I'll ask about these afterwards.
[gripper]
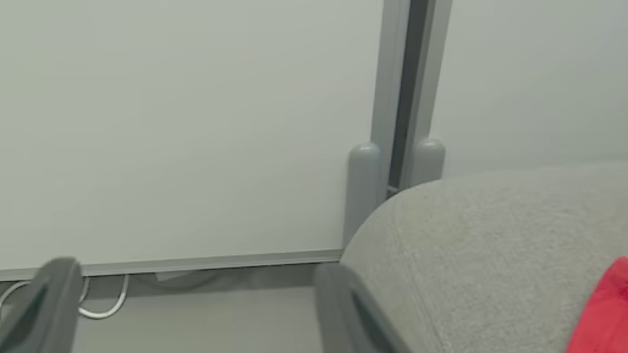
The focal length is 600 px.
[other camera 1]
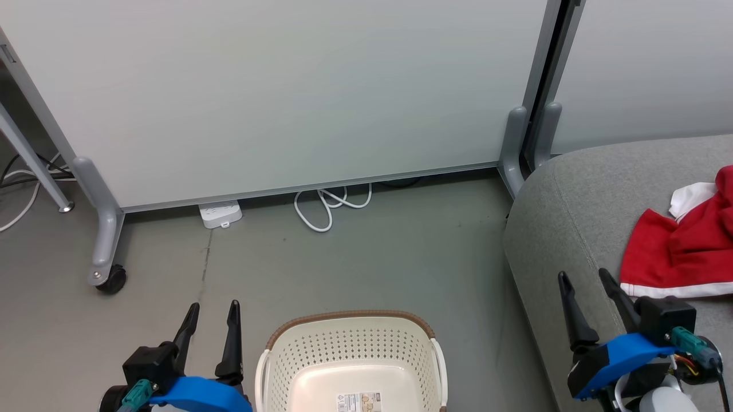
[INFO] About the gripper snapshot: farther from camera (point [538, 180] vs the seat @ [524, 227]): point [538, 180]
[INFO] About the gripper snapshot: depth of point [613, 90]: 811 millimeters
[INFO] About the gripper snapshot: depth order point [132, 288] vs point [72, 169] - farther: point [132, 288]
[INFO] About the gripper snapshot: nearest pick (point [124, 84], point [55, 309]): point [55, 309]
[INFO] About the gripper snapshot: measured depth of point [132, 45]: 676 millimeters
